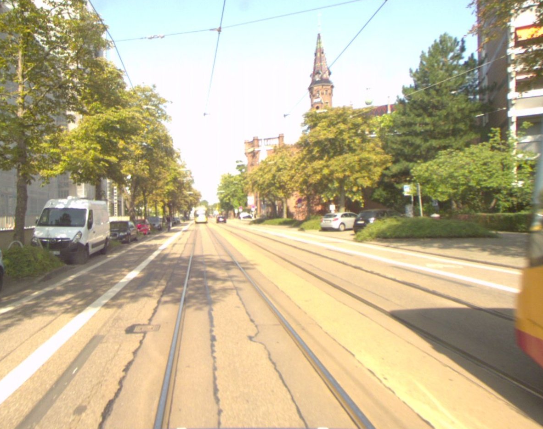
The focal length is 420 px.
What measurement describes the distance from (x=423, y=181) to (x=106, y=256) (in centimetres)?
2223

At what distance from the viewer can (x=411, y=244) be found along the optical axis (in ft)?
66.6

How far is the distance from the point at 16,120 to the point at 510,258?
15480 mm

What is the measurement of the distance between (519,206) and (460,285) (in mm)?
20806

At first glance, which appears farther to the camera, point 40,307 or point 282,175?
point 282,175

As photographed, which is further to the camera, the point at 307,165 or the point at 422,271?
the point at 307,165

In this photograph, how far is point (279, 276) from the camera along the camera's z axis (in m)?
10.8

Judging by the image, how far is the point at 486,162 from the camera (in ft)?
87.8

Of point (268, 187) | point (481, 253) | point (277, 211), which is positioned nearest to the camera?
point (481, 253)

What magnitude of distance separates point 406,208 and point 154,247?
23244 millimetres

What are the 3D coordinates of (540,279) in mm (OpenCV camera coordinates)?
(5918, 1497, 11180)

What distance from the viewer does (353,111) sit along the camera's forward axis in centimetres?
3632

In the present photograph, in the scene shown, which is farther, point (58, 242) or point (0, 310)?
point (58, 242)

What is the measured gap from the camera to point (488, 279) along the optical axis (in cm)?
1089

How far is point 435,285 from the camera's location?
990 centimetres

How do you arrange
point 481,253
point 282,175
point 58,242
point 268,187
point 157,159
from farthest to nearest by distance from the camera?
1. point 268,187
2. point 282,175
3. point 157,159
4. point 481,253
5. point 58,242

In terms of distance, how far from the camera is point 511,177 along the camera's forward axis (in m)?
25.8

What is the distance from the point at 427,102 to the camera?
114 ft

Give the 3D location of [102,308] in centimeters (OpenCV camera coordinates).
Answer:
(-315, 174, 721)

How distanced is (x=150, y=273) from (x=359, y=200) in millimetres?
52833

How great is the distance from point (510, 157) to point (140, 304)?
80.3ft

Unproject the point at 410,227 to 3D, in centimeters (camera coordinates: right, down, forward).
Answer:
(623, 63, 2194)

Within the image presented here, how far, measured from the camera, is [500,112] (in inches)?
1334
